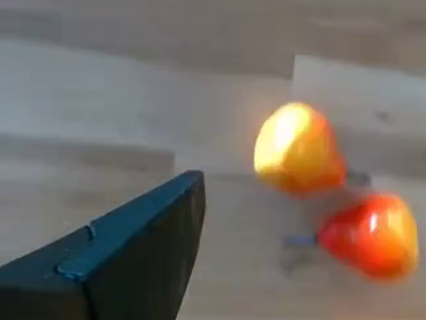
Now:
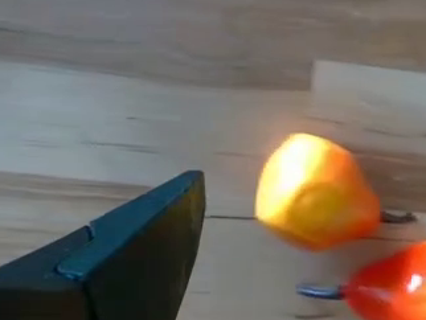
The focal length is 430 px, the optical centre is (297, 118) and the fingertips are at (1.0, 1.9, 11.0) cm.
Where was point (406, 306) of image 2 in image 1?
[368, 243]
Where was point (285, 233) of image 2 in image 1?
[278, 183]
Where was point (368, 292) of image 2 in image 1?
[340, 234]
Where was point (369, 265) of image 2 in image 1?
[339, 214]
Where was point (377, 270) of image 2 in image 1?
[346, 218]
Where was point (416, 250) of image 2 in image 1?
[374, 203]
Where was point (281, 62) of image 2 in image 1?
[267, 56]
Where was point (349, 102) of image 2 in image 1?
[321, 88]
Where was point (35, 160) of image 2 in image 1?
[56, 126]
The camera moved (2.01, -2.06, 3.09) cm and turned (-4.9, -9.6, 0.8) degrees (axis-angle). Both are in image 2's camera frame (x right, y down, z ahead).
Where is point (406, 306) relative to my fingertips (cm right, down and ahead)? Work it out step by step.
Same point in image 1: (368, 243)
Lens distortion: small
Corrected for the turn = (368, 243) rotated by (4.9, 9.6, -0.8) degrees = (444, 207)
Shift in y = 207 - 306 = -99 px
Pixels from centre = 207 - 118 = 89 px
Depth = (focal length · move down - pixels from centre · move ahead) / shift = (430 · (-2.06) - 89 · 3.09) / (-99) = (-885.8 - 275.01) / (-99) = -1160.81 / (-99) = 11.7 cm
Right of the camera = (x - centre x) · depth / focal length = (406 - 297) · 11.7 / 430 = 3.0 cm
Down from the camera = (y - centre y) · depth / focal length = (306 - 118) · 11.7 / 430 = 5.1 cm
From the fingertips = (right, down, depth) - fingertips = (3.0, 5.1, 11.7) - (1.0, 1.9, 11.0) = (2.0, 3.2, 0.7) cm
If I closed now, would that point be between the fingertips? no
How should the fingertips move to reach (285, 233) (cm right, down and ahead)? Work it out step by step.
Same point in image 1: (278, 183)
Lens distortion: small
Corrected for the turn = (278, 183) rotated by (4.9, 9.6, -0.8) degrees = (351, 146)
Shift in y = 146 - 233 = -87 px
Pixels from centre = 146 - 118 = 28 px
Depth = (focal length · move down - pixels from centre · move ahead) / shift = (430 · (-2.06) - 28 · 3.09) / (-87) = (-885.8 - 86.52) / (-87) = -972.32 / (-87) = 11.2 cm
Right of the camera = (x - centre x) · depth / focal length = (285 - 297) · 11.2 / 430 = -0.3 cm
Down from the camera = (y - centre y) · depth / focal length = (233 - 118) · 11.2 / 430 = 3.0 cm
From the fingertips = (right, down, depth) - fingertips = (-0.3, 3.0, 11.2) - (1.0, 1.9, 11.0) = (-1.3, 1.1, 0.2) cm
If I closed now, would that point be between the fingertips? maybe
